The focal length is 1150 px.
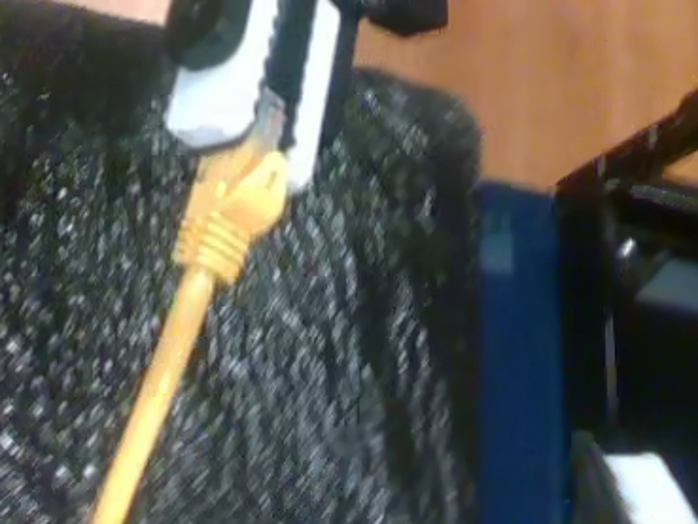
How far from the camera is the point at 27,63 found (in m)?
0.525

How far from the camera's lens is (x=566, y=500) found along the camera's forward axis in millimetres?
663

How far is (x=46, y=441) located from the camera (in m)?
0.497

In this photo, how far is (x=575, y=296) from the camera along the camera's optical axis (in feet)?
2.279

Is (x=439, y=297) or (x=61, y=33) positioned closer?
(x=61, y=33)

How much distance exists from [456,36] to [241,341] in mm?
1382

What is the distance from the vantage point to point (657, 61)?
203.8 centimetres

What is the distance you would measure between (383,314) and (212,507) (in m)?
0.129

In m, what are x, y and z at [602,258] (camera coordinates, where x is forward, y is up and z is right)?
(0.686, 0.003, 0.148)

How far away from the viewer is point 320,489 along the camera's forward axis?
0.551 m

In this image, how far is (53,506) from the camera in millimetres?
493

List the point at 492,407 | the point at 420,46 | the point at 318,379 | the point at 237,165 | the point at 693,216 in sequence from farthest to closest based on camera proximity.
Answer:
the point at 420,46 > the point at 693,216 > the point at 492,407 > the point at 318,379 > the point at 237,165

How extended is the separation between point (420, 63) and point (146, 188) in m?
1.313

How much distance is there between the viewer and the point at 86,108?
1.749 ft

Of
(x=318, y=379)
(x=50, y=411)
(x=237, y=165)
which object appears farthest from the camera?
(x=318, y=379)

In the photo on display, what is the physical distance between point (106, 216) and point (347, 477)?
0.168 m

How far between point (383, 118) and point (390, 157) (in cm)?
2.3

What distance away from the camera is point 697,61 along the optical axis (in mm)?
2081

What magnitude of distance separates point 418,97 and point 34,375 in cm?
26.2

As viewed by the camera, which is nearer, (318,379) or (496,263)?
(318,379)

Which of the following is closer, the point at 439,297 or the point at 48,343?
the point at 48,343

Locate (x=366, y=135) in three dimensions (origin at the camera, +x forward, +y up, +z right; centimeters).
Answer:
(60.5, 6.7, 0.9)

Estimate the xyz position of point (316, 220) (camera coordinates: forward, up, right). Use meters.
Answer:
(0.576, 0.021, -0.016)
